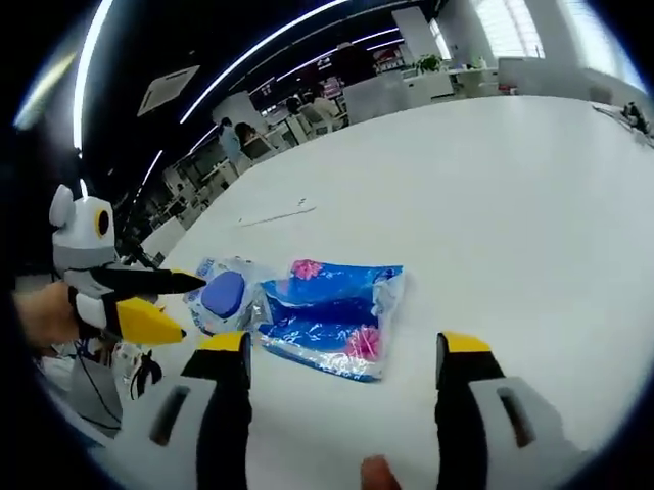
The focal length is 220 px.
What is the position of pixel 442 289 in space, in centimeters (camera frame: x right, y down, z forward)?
(8.7, 4.3, 16.1)

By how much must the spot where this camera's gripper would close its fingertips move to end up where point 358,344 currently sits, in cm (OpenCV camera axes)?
(0.4, 2.7, 2.5)

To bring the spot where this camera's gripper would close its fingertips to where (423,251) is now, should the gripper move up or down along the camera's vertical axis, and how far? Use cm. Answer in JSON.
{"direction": "up", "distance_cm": 4.3}

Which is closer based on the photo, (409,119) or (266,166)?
(409,119)

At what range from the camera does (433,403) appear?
9.9 cm

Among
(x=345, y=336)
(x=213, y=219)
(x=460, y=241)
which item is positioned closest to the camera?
(x=345, y=336)

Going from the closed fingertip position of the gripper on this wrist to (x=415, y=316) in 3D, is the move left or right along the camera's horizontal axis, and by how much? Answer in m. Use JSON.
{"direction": "right", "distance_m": 0.050}

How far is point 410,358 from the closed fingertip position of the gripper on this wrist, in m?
0.052

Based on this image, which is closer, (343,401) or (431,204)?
(343,401)

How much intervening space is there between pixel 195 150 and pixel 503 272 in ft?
19.327

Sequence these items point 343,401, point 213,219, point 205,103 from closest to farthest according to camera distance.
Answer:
point 343,401 < point 213,219 < point 205,103

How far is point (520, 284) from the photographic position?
0.409 ft

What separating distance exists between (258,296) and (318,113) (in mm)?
2636

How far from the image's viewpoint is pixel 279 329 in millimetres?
195

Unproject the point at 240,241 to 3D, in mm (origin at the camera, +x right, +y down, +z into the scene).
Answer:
(-198, 6, 405)

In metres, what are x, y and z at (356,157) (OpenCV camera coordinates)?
(0.041, -0.188, 0.473)

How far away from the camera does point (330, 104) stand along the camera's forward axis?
7.634ft

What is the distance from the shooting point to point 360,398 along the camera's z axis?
12.3cm

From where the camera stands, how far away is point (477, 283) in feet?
0.486

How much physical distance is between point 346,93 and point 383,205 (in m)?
1.357

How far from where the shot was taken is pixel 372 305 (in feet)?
0.480

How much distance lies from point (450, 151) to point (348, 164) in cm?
22.0

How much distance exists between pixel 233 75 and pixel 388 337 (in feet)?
18.315

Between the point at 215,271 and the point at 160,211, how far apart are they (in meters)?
5.417

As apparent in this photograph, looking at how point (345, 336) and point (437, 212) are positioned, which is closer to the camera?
point (345, 336)

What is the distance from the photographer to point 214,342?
8.0 centimetres

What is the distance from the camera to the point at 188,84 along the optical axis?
2.405 m
